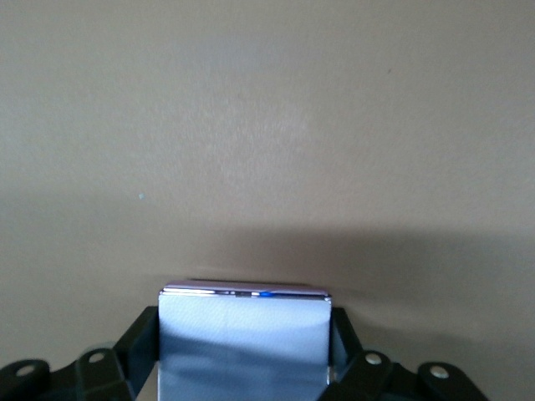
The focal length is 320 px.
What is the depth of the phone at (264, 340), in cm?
13.7
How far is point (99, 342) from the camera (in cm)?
16.6
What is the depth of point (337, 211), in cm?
15.1
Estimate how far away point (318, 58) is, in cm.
15.0
